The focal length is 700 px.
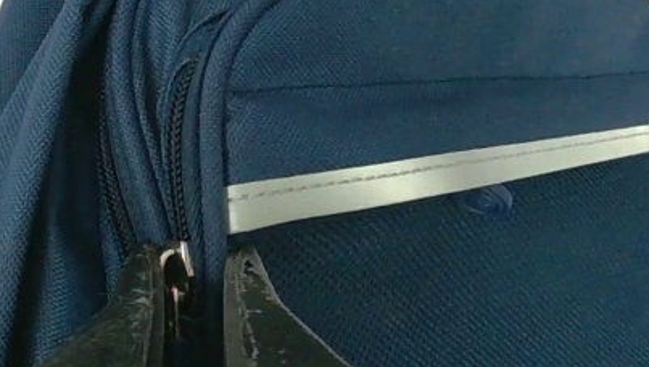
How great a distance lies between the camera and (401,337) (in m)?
0.163

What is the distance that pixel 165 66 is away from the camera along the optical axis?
0.152 meters

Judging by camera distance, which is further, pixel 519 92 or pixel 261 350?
pixel 519 92

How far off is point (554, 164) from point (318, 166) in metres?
0.077

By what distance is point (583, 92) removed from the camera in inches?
8.51

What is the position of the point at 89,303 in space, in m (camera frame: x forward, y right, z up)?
(0.136, -0.048, -0.024)

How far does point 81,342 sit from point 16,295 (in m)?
0.050

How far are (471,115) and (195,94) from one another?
0.076 meters

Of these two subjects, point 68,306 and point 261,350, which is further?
point 68,306

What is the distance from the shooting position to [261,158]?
15.0 cm

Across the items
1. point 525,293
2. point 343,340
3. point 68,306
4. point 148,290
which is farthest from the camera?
point 525,293

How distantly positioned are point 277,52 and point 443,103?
4.9 centimetres

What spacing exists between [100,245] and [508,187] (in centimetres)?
10.6

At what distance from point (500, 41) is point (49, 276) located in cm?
13.5

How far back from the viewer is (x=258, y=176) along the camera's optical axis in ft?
0.484

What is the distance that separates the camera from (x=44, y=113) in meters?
0.139

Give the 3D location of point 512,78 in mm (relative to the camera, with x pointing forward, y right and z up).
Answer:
(201, 50, 29)

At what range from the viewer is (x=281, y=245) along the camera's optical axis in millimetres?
148

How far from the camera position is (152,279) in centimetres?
11.4

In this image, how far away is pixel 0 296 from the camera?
126 mm

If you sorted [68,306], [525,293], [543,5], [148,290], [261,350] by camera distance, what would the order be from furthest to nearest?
[543,5] → [525,293] → [68,306] → [148,290] → [261,350]

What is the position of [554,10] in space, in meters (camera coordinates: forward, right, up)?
(0.215, 0.065, 0.050)

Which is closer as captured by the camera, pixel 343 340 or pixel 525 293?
pixel 343 340
